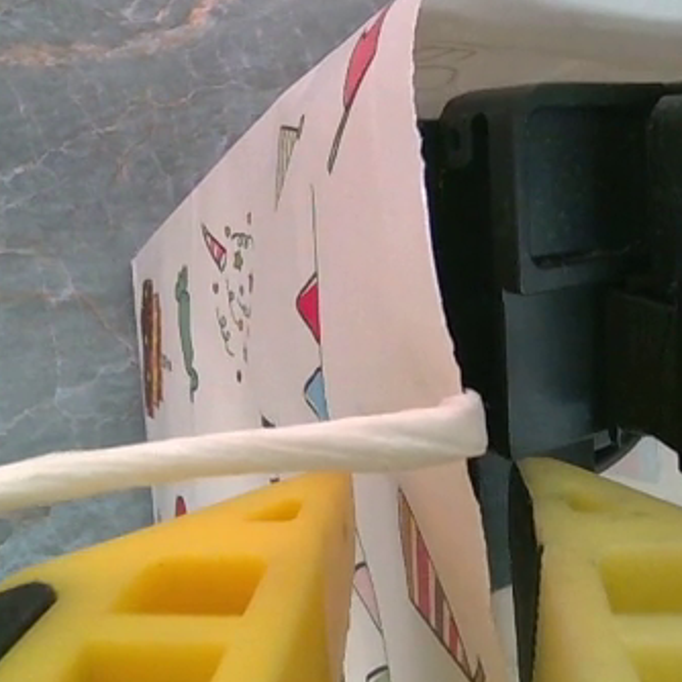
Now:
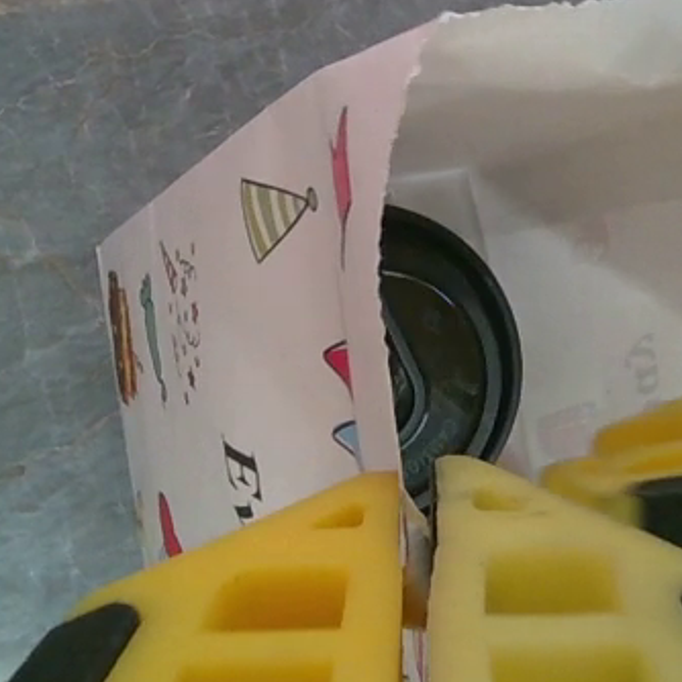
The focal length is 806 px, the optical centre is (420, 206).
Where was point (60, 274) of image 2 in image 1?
[94, 313]
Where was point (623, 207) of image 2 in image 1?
hidden
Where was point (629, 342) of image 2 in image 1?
hidden
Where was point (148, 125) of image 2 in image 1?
[184, 170]
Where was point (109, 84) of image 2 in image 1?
[148, 131]
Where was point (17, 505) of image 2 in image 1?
[41, 547]
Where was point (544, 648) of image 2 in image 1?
on the gripper
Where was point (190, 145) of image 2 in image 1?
hidden
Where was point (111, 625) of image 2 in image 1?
on the gripper
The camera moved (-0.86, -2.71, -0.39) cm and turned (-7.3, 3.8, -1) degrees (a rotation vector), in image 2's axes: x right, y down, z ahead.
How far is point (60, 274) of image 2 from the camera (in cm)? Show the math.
Same point in image 1: (94, 313)
Lens distortion: small
With the camera's turn undone = (94, 313) rotated by (7.3, -3.8, 1) degrees = (32, 205)
Shift in y = 205 - 274 = -69 px
Pixels from centre = 205 - 206 = -1 px
Depth = (focal length * move down - pixels from centre * move ahead) / shift = (806 * (-2.71) - (-1) * (-0.39)) / (-69) = (-2184.26 - 0.39) / (-69) = -2184.65 / (-69) = 31.7 cm
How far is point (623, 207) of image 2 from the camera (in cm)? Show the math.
Same point in image 1: hidden, so can't triangulate
Estimated depth ≈ 22.8 cm
